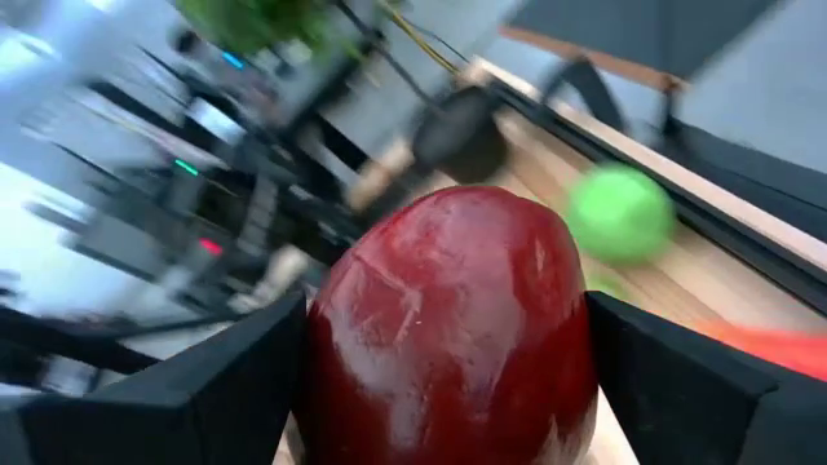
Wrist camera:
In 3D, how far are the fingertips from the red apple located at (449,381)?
I estimate 34 mm.
